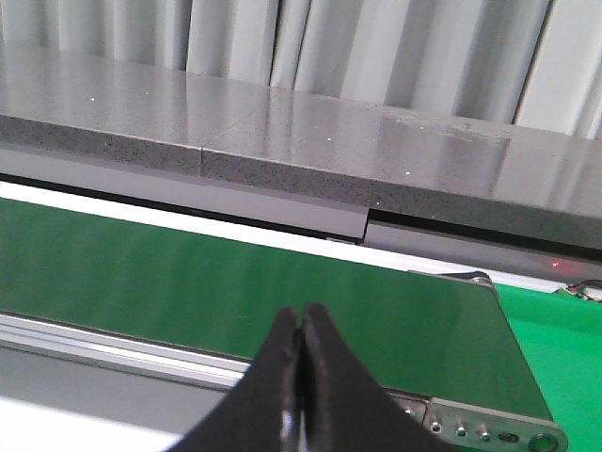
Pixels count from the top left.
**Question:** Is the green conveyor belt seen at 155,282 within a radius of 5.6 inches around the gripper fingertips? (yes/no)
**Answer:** No.

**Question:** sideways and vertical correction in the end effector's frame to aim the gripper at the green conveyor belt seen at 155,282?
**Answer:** Left by 4.4 inches, down by 3.9 inches.

